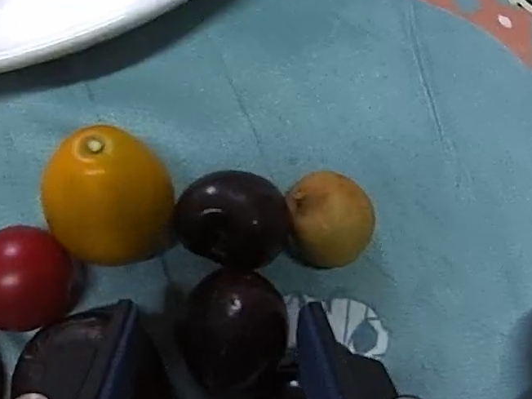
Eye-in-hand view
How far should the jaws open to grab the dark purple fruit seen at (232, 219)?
approx. 3.2 centimeters
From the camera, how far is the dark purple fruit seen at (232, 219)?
approx. 13.4 centimeters
